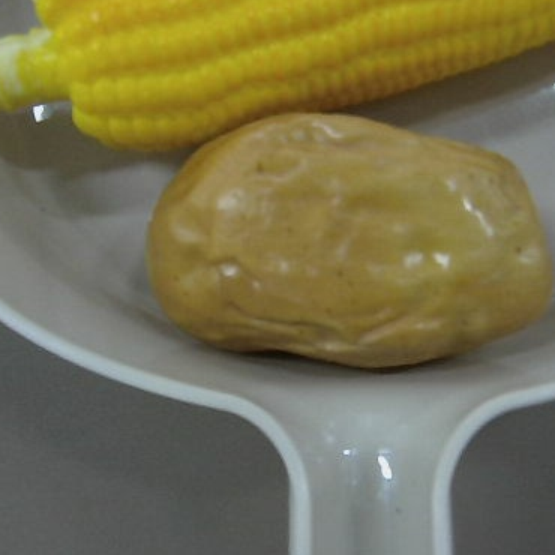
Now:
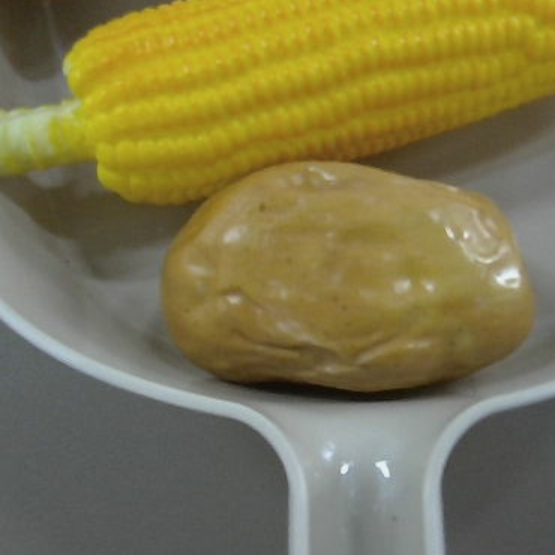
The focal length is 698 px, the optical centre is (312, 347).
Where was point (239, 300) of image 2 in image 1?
moved
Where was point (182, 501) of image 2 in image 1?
hidden
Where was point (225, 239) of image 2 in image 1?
moved
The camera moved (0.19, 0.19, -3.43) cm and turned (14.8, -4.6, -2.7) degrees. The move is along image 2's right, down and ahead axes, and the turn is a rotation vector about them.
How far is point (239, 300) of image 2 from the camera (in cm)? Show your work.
Match in image 1: it moved, so can't triangulate
Depth: about 15.9 cm
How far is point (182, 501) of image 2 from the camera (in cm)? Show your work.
Match in image 1: hidden, so can't triangulate
Depth: about 23.5 cm
